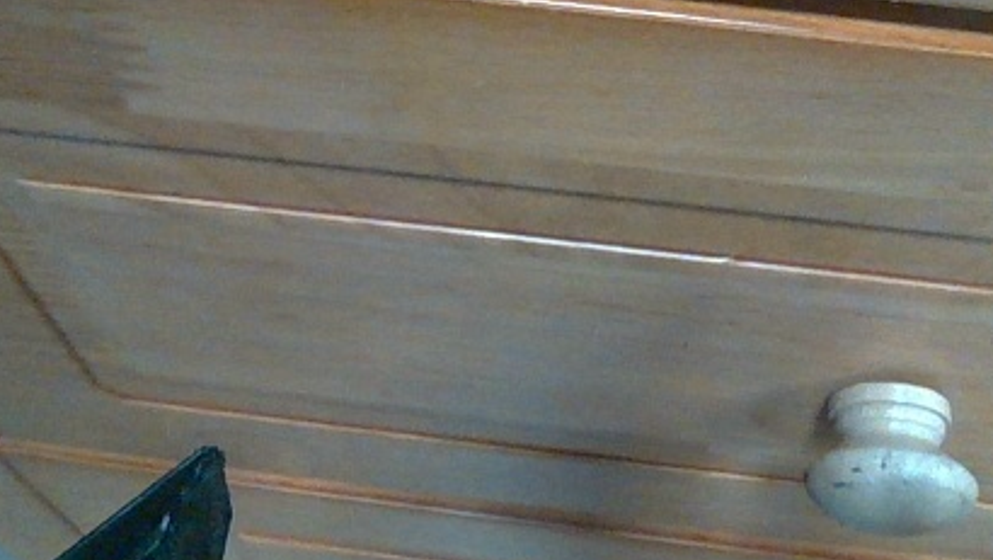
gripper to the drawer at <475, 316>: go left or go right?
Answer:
left
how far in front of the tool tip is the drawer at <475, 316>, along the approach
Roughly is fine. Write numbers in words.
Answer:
five centimetres
